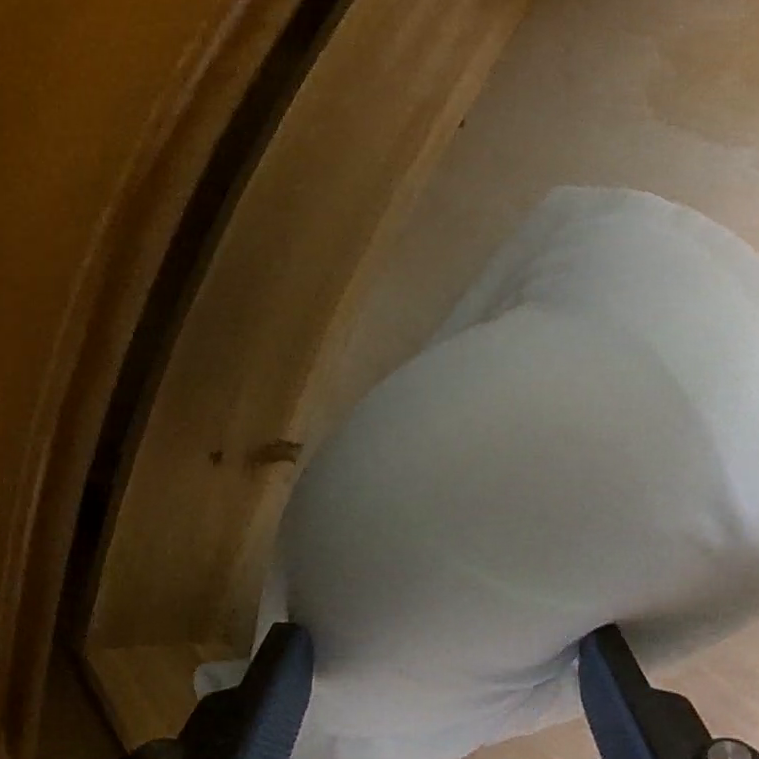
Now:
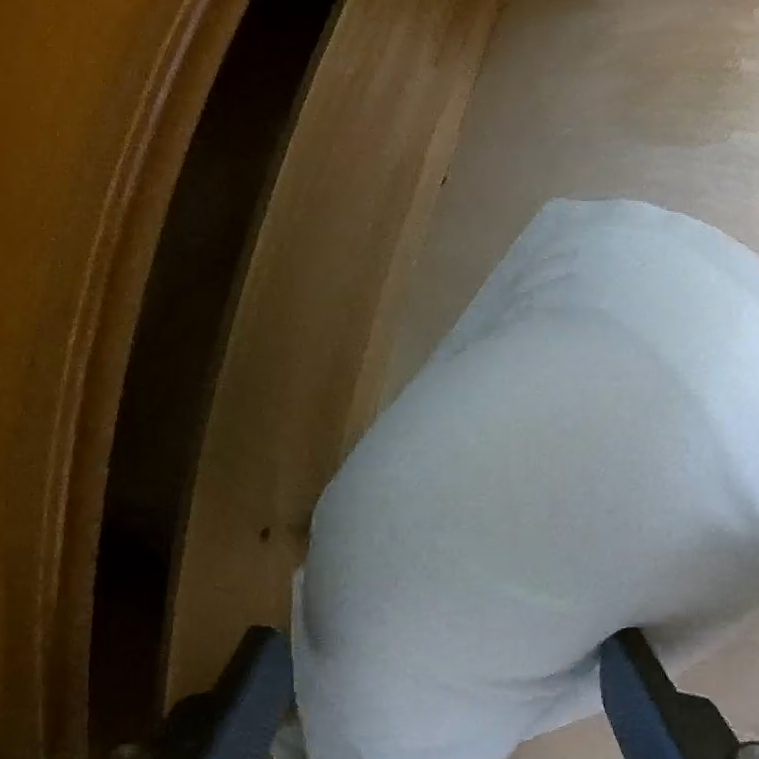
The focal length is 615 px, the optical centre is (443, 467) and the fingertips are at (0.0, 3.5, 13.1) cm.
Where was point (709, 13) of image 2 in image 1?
out of view
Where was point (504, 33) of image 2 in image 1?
out of view
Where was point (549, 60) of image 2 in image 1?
[593, 27]
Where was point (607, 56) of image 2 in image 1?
[655, 40]
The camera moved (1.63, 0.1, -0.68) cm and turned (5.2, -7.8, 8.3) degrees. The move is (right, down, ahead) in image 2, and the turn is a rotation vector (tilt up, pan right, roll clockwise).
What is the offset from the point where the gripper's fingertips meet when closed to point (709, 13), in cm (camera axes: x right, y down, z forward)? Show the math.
Same point in image 1: out of view, so can't triangulate
Depth ≈ 13.8 cm
Right of the camera ≈ 8.2 cm
Down from the camera ≈ -14.0 cm
From the fingertips = (right, down, depth) - fingertips = (8.2, -14.0, 13.8) - (0.0, 3.5, 13.1) = (8.2, -17.5, 0.7) cm
Between the fingers? no
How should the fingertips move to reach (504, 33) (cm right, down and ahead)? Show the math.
Same point in image 1: out of view, so can't triangulate
Depth ≈ 19.6 cm
Right of the camera ≈ 2.4 cm
Down from the camera ≈ -17.0 cm
From the fingertips = (right, down, depth) - fingertips = (2.4, -17.0, 19.6) - (0.0, 3.5, 13.1) = (2.4, -20.5, 6.5) cm
Between the fingers? no
